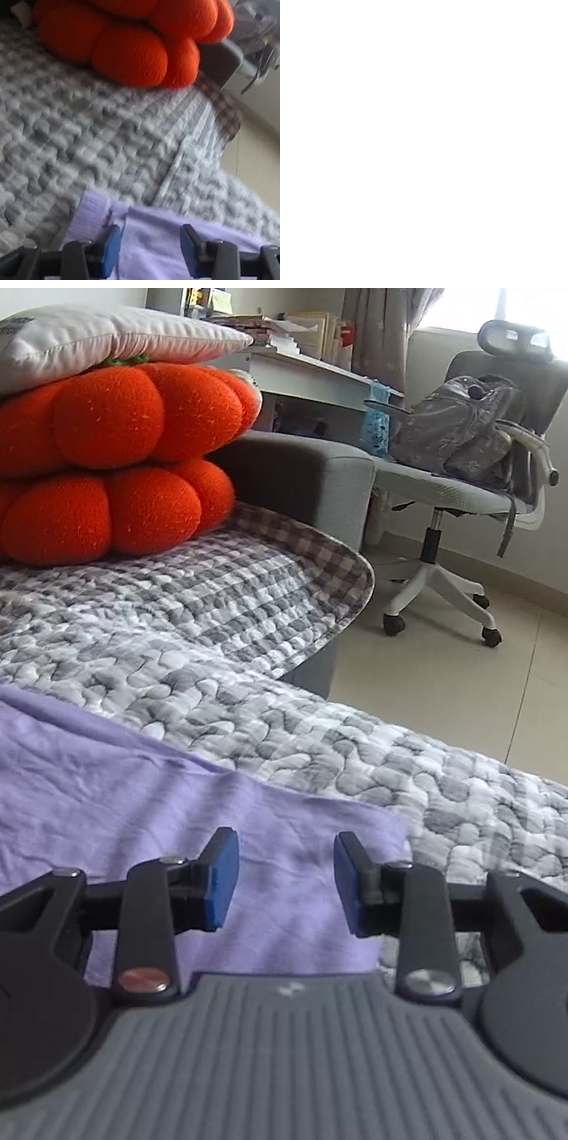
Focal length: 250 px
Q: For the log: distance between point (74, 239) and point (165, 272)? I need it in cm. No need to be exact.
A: Best guess: 7 centimetres.
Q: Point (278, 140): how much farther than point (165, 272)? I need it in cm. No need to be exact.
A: 188 centimetres behind.
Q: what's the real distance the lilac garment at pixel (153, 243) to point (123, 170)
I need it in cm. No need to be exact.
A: 11 centimetres
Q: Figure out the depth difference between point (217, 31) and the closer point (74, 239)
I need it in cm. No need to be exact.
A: It's 28 centimetres deeper.
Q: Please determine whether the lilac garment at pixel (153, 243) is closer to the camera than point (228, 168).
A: yes
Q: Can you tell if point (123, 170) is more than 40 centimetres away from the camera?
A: no
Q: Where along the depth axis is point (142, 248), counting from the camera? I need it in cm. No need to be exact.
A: About 18 centimetres from the camera.
